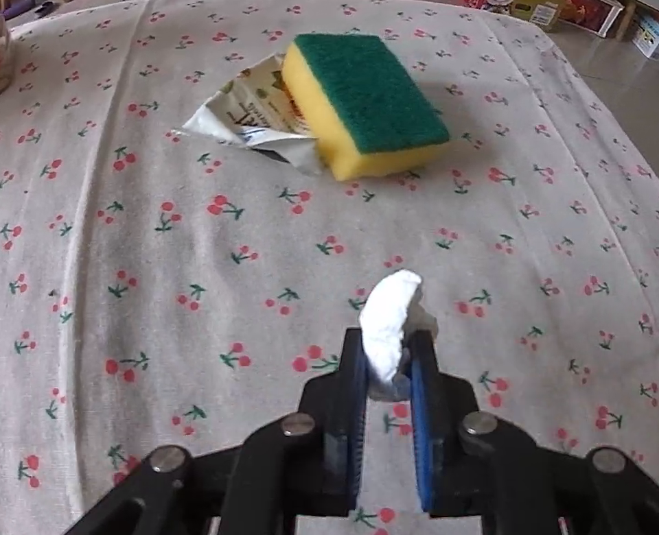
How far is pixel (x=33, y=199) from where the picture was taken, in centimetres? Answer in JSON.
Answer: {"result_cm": 18.1}
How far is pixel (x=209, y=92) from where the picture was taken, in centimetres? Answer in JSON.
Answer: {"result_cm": 23.4}
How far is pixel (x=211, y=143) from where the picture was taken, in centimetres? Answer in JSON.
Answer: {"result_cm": 21.5}
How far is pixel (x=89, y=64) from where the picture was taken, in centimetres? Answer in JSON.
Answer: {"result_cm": 23.2}
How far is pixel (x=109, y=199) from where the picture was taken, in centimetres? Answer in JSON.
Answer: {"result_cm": 18.8}
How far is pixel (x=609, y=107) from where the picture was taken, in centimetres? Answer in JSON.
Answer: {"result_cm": 86.2}
